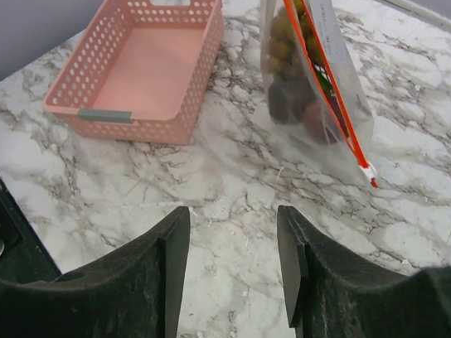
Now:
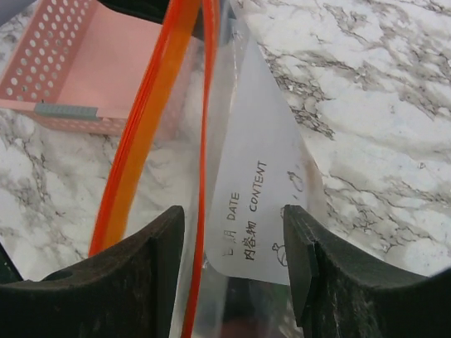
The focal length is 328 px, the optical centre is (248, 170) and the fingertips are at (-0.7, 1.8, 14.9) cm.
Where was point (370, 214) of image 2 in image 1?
[355, 203]
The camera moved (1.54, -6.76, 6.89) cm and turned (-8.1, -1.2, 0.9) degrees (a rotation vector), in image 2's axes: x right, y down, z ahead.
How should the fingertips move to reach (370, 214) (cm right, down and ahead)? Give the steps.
In image 1: (355, 203)
Lens distortion: small
Corrected for the turn = (355, 203) rotated by (8.1, 1.2, -0.9) degrees = (362, 155)
Disparity in y = 155 - 214 = -59 px
Pixels from centre = 155 - 170 = -15 px
Depth = (focal length · move down - pixels from centre · move ahead) / disparity = (328 · (-6.76) - (-15) · 6.89) / (-59) = (-2217.28 - (-103.35)) / (-59) = -2113.93 / (-59) = 35.8 cm
Right of the camera = (x - centre x) · depth / focal length = (370 - 248) · 35.8 / 328 = 13.3 cm
Down from the camera = (y - centre y) · depth / focal length = (214 - 170) · 35.8 / 328 = 4.8 cm
Offset = (right, down, depth) - fingertips = (13.3, 4.8, 35.8) - (-0.7, 1.8, 14.9) = (14.0, 3.0, 20.9) cm
Between the fingers? no
